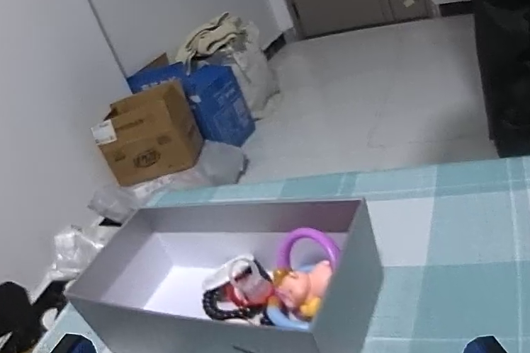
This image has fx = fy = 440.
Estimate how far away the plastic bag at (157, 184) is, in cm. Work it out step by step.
True size ~ 50.3 cm
Opposite edges: (90, 209), (243, 153)
Size in pixels = sqrt((243 - 90)**2 + (209 - 153)**2) = 163 px
Distance = focal length * true size / size in pixels = 440 * 50.3 / 163 = 135.8 cm
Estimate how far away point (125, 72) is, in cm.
139.5
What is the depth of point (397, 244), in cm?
29.5
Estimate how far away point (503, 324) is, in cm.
21.1
